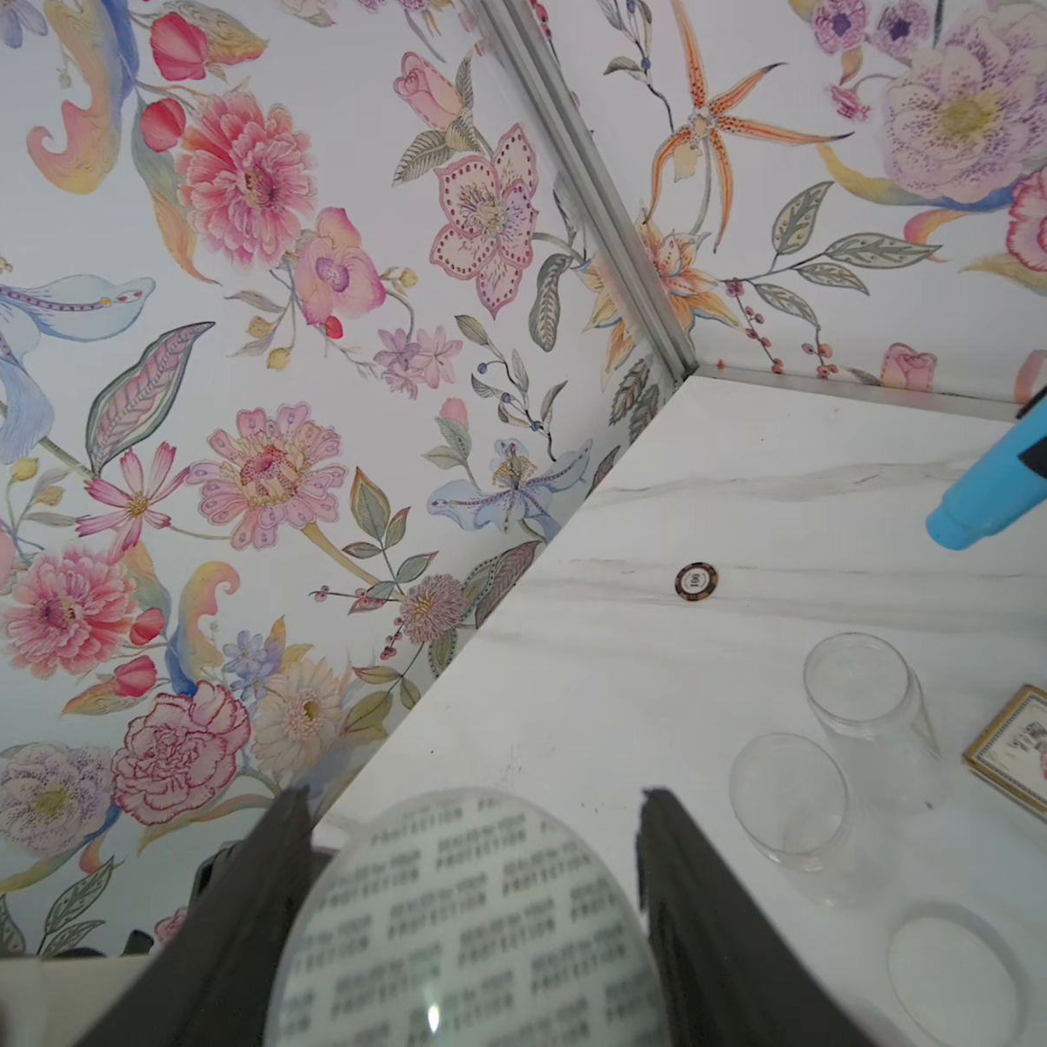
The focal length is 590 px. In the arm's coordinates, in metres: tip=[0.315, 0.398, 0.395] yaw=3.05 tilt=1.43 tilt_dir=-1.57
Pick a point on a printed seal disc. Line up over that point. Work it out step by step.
Printed seal disc: pixel (463, 914)
Where the gripper would land: (478, 835)
Gap right in the picture ≈ 0.004 m
Gap up in the picture ≈ -0.014 m
Picture right, in the arm's axes = (cos(yaw), sin(yaw)) = (cos(3.05), sin(3.05)) = (-0.996, 0.091)
Picture up, in the arm's axes = (-sin(yaw), cos(yaw)) = (-0.091, -0.996)
Move = gap right × picture right + gap up × picture up = 0.004 × (-0.996, 0.091) + (-0.014) × (-0.091, -0.996) = (-0.003, 0.014) m
Target = tip + move = (0.315, 0.398) + (-0.003, 0.014) = (0.312, 0.412) m
Length of the move = √((-0.003)² + 0.014²) = 0.014 m
Lined up already (within 0.02 m)? 0.014 < 0.02, so yes
